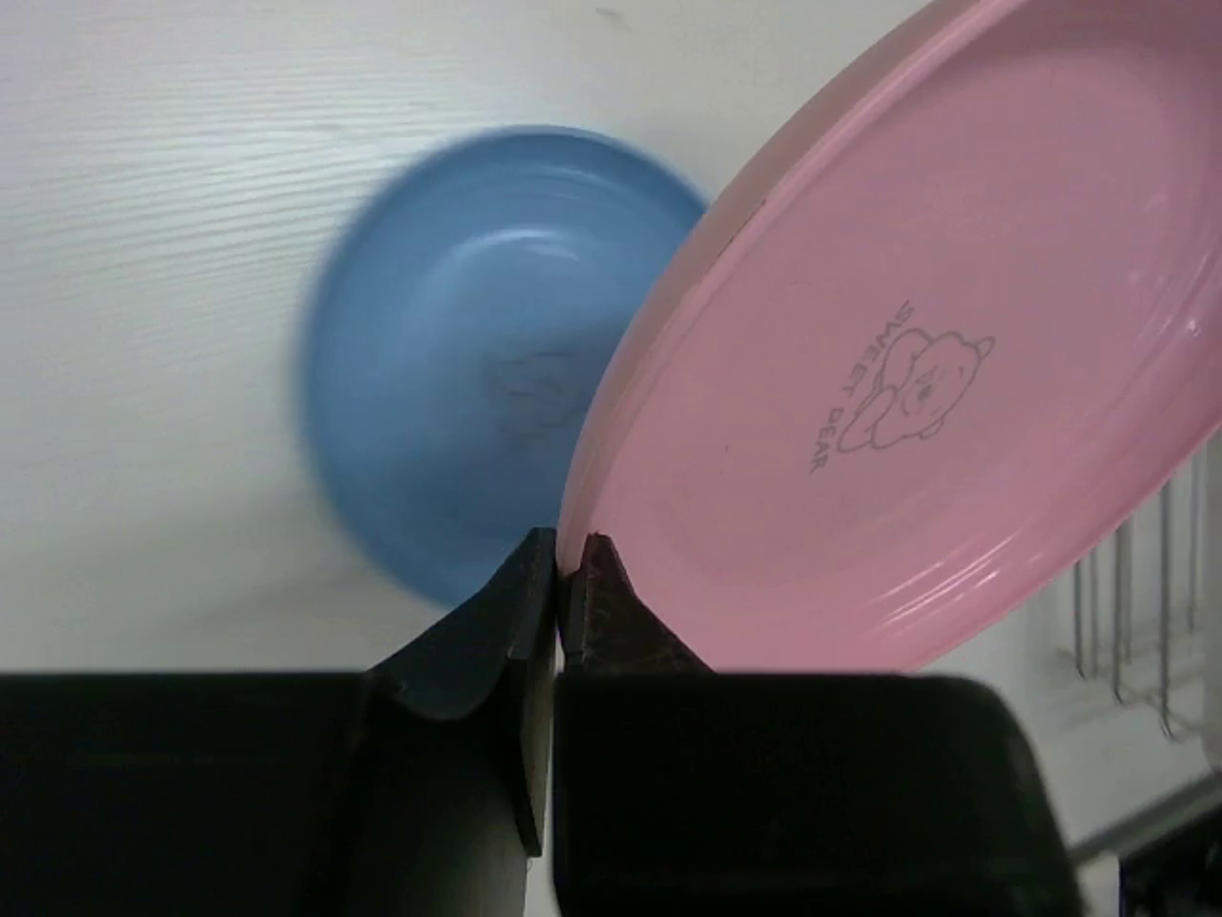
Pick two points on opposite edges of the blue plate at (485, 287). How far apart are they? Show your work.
Actual size ≈ 18.2 cm
Edge pixels: (367, 551), (568, 130)
Size in pixels = √((568 - 367)² + (551 - 130)²) = 467 px
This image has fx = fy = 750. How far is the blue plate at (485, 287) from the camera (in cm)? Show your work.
Distance = focal length · actual size / size in pixels = 750 · 18.2 / 467 = 29.2 cm
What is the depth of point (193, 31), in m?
0.256
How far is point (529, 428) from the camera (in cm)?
31.7
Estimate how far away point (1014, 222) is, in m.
0.150
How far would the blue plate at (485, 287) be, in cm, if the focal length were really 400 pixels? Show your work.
Distance = focal length · actual size / size in pixels = 400 · 18.2 / 467 = 15.6 cm
